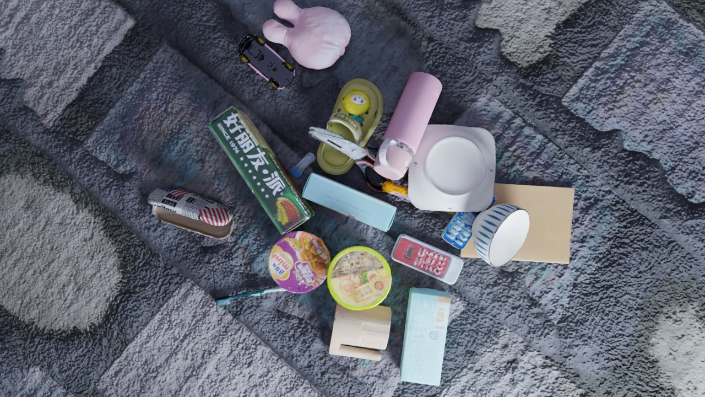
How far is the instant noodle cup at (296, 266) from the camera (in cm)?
94.4
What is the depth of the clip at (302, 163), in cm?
98.0
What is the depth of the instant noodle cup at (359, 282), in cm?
92.8
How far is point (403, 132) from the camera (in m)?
0.877
